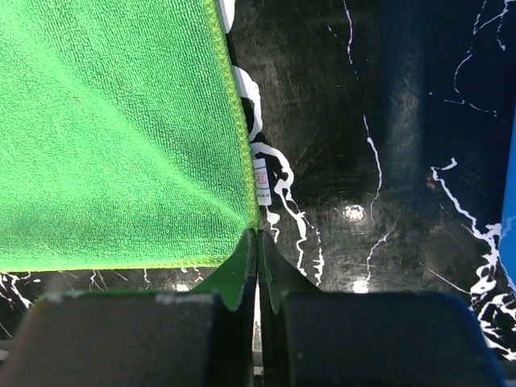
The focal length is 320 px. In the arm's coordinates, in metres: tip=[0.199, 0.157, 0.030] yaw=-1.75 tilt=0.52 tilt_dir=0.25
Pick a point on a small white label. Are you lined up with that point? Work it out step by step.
Small white label: at (260, 180)
Spot straight below the gripper: (267, 217)
Gap right in the image ≈ -0.003 m
Gap up in the image ≈ 0.022 m
Image right, in the arm's axes = (cos(yaw), sin(yaw)) = (cos(-1.75), sin(-1.75)) = (-0.178, -0.984)
Image up, in the arm's axes = (-sin(yaw), cos(yaw)) = (0.984, -0.178)
Move = gap right · image right + gap up · image up = -0.003 · (-0.178, -0.984) + 0.022 · (0.984, -0.178) = (0.022, -0.001) m
Target = tip + move = (0.199, 0.157) + (0.022, -0.001) = (0.221, 0.156) m
Length of the move = √(0.022² + (-0.001)²) = 0.022 m
Lined up (within 0.02 m)? 0.022 ≥ 0.02, so no
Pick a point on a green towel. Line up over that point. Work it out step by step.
Green towel: at (113, 129)
Spot straight below the gripper: (267, 217)
Gap right in the image ≈ -0.076 m
Gap up in the image ≈ 0.046 m
Image right, in the arm's axes = (cos(yaw), sin(yaw)) = (cos(-1.75), sin(-1.75)) = (-0.178, -0.984)
Image up, in the arm's axes = (-sin(yaw), cos(yaw)) = (0.984, -0.178)
Move = gap right · image right + gap up · image up = -0.076 · (-0.178, -0.984) + 0.046 · (0.984, -0.178) = (0.059, 0.067) m
Target = tip + move = (0.199, 0.157) + (0.059, 0.067) = (0.258, 0.224) m
Length of the move = √(0.059² + 0.067²) = 0.089 m
Lined up already (within 0.02 m)? 0.089 ≥ 0.02, so no
